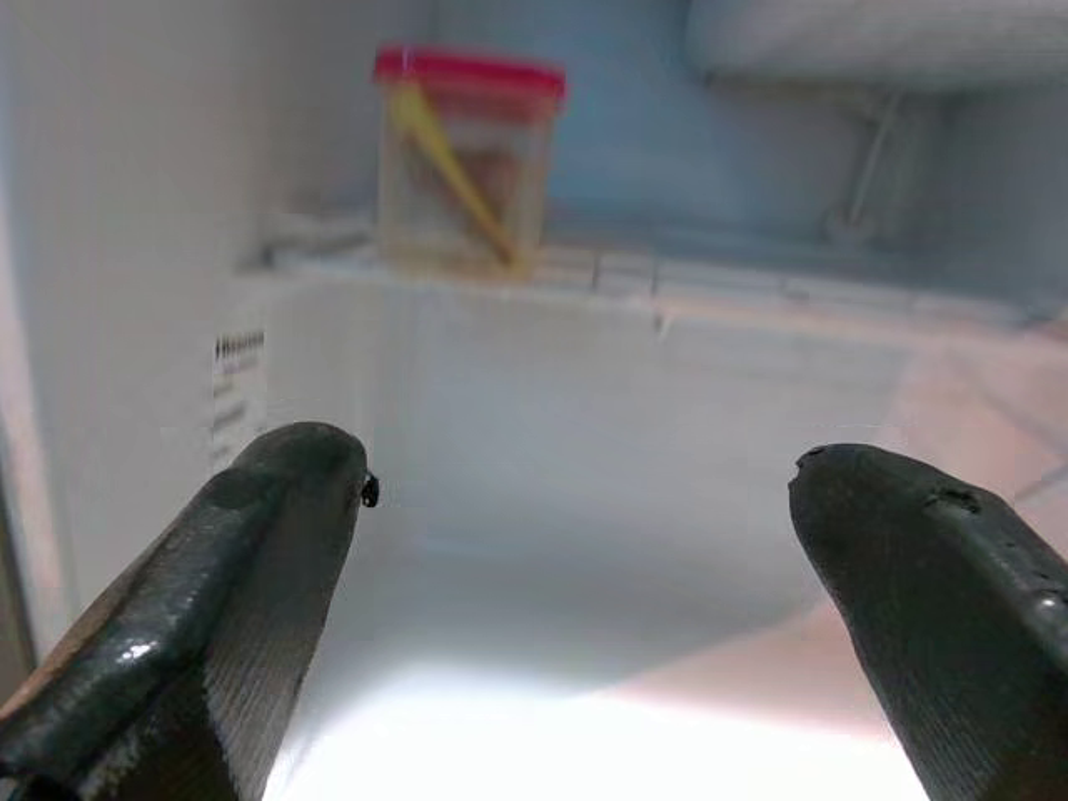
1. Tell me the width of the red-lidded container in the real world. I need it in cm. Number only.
5.7
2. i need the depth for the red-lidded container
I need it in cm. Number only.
21.8
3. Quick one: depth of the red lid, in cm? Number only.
20.5
